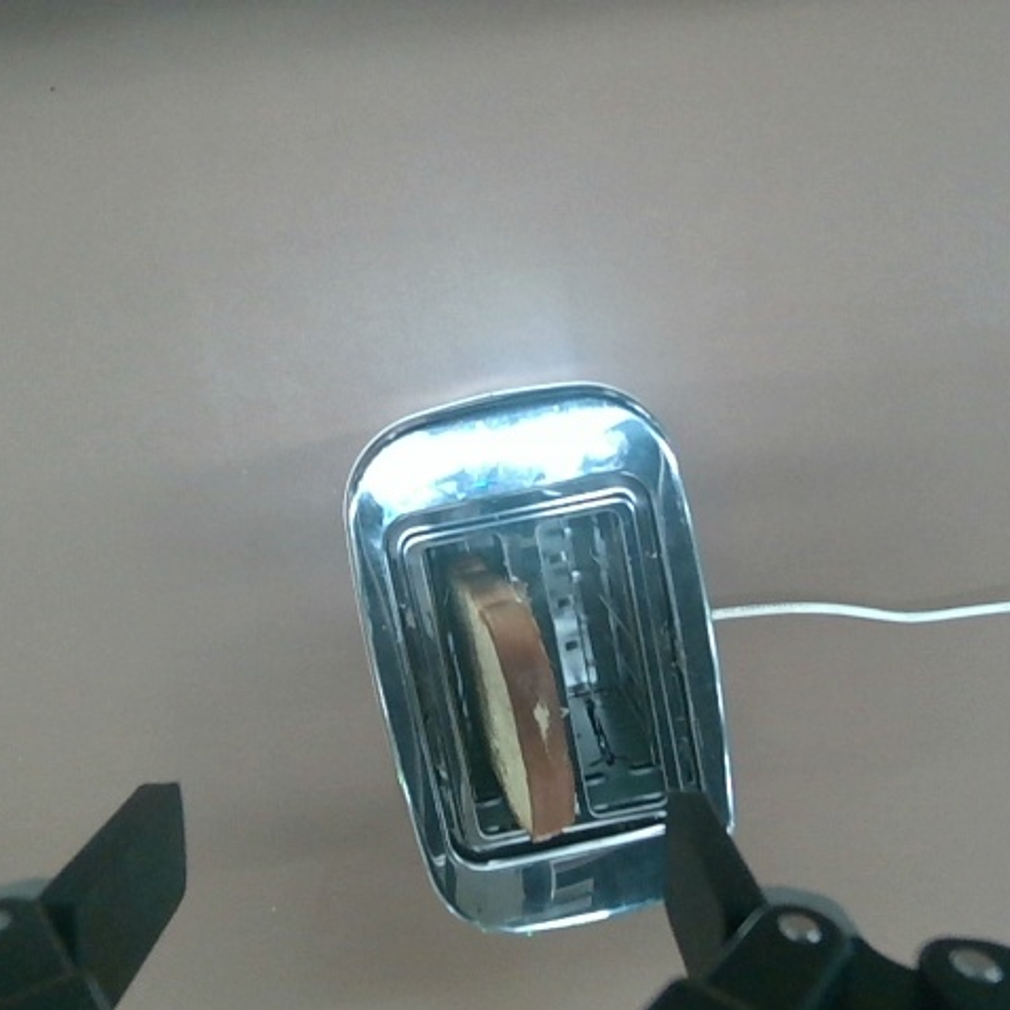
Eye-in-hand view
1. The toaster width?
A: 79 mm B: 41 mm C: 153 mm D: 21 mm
C
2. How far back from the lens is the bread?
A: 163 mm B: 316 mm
B
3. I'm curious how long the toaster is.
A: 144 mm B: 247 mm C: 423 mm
B
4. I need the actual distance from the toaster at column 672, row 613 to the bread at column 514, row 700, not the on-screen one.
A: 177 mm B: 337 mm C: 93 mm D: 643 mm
C
